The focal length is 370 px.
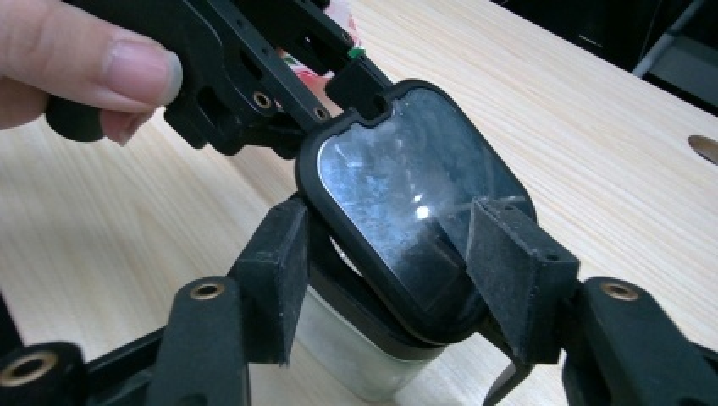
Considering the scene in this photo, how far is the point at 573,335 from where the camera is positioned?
68 mm

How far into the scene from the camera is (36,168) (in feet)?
0.72

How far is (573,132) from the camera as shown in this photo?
33.9cm

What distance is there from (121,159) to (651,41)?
1.70 meters

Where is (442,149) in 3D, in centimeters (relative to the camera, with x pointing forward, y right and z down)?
(13.6, 3.2, -2.0)

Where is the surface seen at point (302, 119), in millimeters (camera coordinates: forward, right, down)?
(119, -18, -27)

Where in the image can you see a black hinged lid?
(407, 210)

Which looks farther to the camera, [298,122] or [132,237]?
[132,237]

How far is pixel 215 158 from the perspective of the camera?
0.25 metres

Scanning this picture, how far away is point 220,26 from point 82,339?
6.13 inches

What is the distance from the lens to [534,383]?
18.7 cm

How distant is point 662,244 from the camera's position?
26.6cm

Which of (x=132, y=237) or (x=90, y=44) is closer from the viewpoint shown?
(x=90, y=44)

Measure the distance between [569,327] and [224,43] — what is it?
112 mm

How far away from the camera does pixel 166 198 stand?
22.2 centimetres

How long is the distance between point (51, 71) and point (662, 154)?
0.44m

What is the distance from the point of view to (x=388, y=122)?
0.13 m

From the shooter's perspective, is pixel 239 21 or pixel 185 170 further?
pixel 185 170
